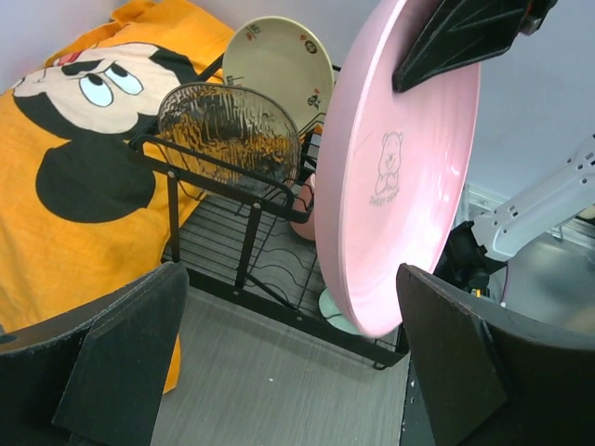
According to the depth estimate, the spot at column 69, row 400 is 0.072 metres from the camera.
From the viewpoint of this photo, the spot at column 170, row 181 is 0.381 metres away.
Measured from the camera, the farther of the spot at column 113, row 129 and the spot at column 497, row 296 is the spot at column 497, row 296.
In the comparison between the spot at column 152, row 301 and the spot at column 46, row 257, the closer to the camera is the spot at column 152, row 301.
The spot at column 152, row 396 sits 0.113 metres from the camera.
